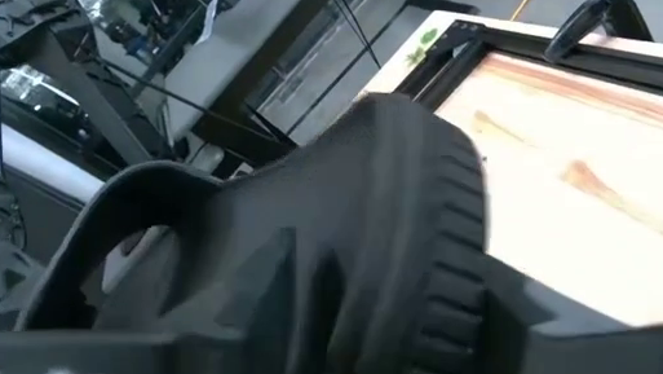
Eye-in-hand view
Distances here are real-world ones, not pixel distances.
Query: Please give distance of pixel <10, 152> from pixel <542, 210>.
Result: 355.5 centimetres.
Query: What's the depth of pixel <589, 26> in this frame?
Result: 38.5 centimetres.
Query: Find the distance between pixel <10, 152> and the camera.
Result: 290.4 centimetres.
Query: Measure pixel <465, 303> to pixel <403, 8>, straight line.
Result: 301.9 centimetres.
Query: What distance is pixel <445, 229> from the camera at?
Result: 7.6 centimetres.
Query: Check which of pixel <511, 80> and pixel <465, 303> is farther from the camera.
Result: Pixel <511, 80>.
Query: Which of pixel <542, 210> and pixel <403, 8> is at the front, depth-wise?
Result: Pixel <542, 210>.
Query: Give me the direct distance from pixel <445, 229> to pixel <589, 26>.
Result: 41.0 centimetres.
